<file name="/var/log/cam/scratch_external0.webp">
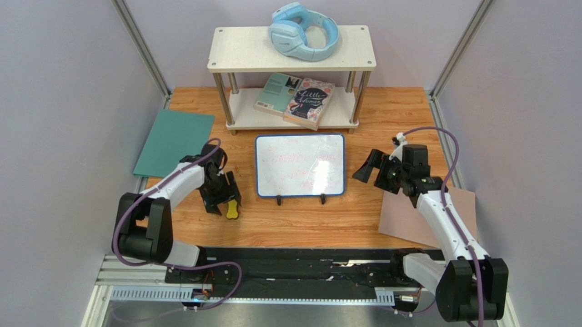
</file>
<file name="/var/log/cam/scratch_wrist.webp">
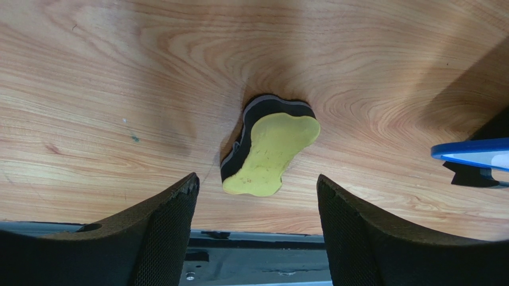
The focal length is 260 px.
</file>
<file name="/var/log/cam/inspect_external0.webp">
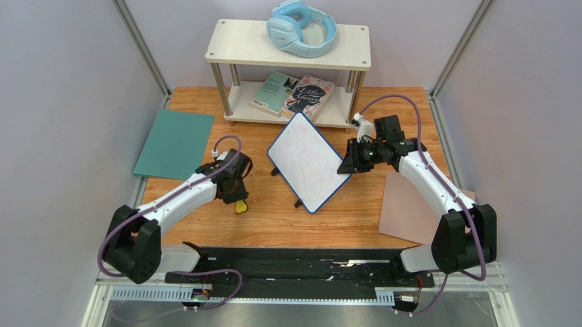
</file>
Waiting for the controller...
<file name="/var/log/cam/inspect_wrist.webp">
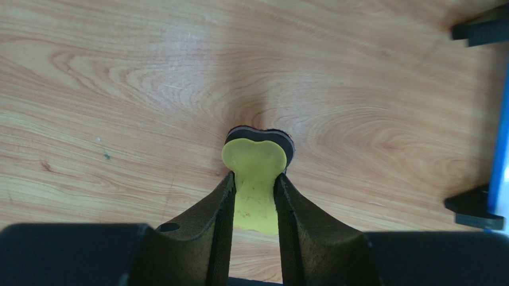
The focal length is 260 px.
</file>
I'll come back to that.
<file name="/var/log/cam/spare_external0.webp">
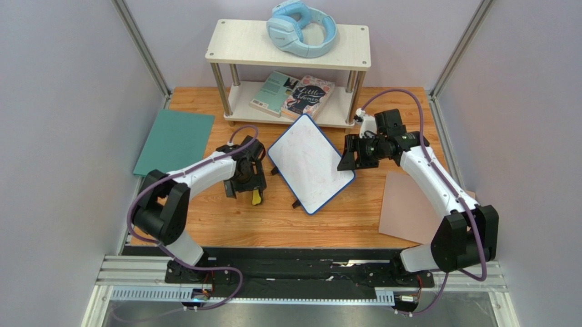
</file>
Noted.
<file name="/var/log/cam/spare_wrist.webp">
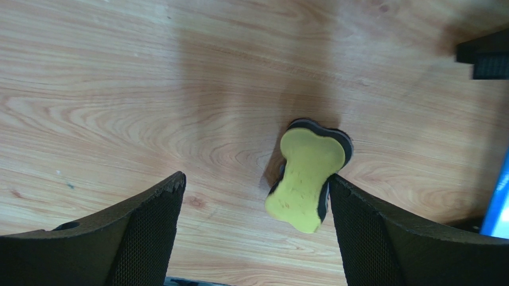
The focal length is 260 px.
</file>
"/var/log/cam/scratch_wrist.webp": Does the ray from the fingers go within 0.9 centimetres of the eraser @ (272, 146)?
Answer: no
